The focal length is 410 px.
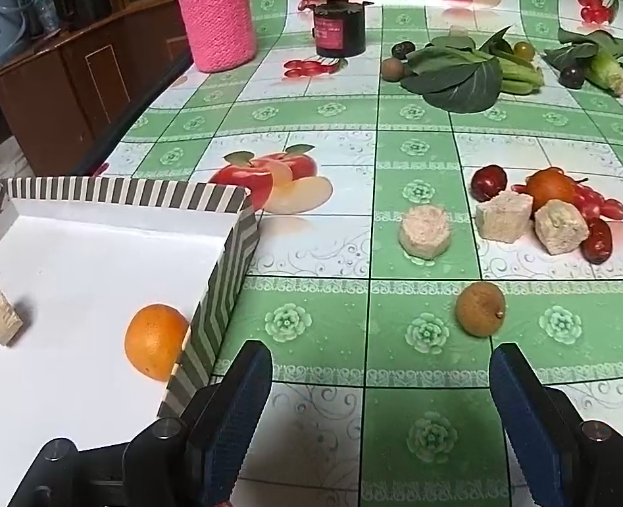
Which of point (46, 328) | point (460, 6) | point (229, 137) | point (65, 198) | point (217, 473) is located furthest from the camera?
point (460, 6)

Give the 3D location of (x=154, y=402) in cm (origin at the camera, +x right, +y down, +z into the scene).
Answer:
(-7.5, 6.7, 16.9)

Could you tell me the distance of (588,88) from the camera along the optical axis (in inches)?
13.18

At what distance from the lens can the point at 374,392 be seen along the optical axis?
0.546 feet

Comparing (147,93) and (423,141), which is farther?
(147,93)

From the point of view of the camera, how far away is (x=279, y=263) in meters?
0.22

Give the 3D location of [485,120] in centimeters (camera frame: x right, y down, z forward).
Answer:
(13.9, -11.0, 29.7)

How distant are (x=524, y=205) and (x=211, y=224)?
177 millimetres

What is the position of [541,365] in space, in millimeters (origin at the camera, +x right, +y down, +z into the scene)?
(103, 52, 159)

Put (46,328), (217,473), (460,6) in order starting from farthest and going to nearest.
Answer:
(460,6) > (46,328) > (217,473)

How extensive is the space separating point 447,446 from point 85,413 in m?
0.17

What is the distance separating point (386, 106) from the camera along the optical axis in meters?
0.33

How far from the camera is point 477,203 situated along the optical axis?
235 millimetres

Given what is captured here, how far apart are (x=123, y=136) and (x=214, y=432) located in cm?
35.5

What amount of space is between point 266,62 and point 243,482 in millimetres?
422

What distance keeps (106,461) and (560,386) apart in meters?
0.17

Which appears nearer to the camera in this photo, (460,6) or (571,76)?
(571,76)

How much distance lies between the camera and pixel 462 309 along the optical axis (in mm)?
171

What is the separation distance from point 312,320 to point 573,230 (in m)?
0.15

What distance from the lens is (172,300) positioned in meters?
0.21

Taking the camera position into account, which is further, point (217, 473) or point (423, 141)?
point (423, 141)

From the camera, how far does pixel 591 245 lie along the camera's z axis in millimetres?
186

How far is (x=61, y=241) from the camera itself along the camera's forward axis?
0.25 meters
